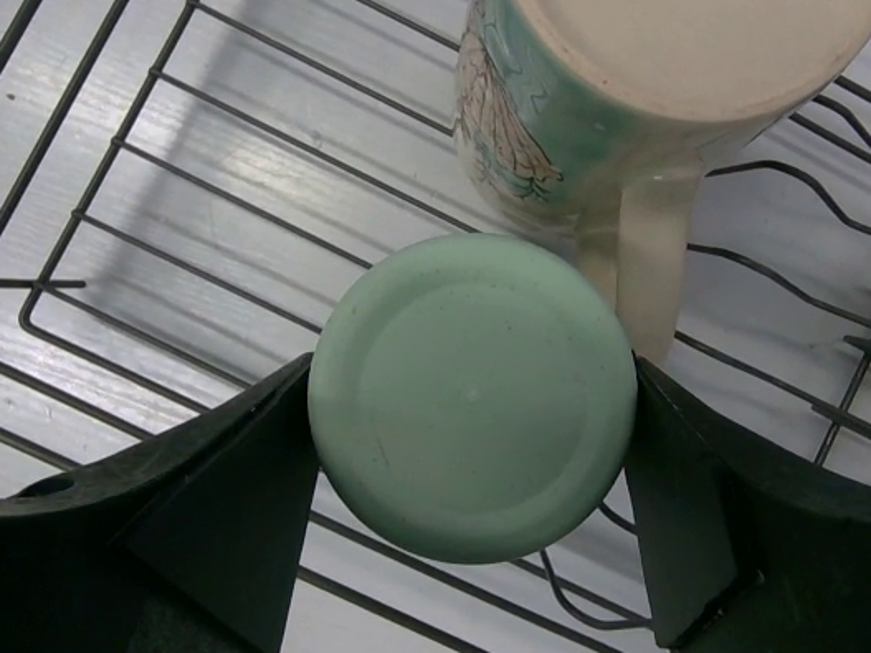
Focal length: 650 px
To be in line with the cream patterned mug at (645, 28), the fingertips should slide 1.2 in right.
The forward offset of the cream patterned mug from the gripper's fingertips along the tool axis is 1.0 in.
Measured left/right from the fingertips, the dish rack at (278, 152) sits 3.3 in left.
